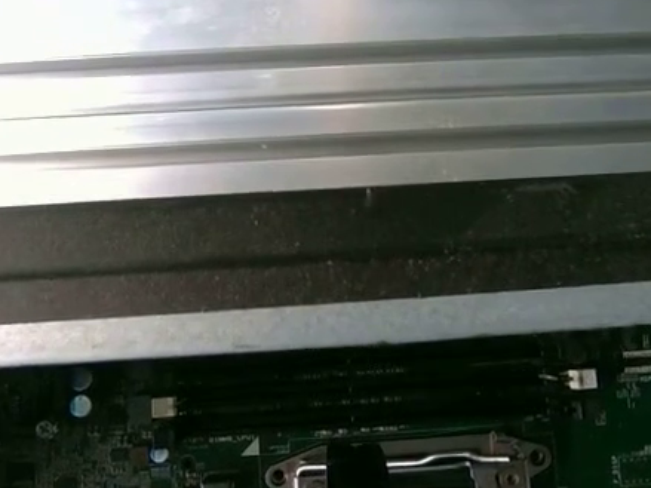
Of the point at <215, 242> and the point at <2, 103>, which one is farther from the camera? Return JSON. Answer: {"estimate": "point at <2, 103>"}
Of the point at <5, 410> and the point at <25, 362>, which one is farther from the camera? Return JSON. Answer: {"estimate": "point at <5, 410>"}
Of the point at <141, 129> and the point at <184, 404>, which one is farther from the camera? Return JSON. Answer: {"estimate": "point at <141, 129>"}
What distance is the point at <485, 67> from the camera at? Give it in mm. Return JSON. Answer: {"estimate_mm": 253}
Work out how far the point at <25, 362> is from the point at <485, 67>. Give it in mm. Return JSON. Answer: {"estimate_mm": 231}
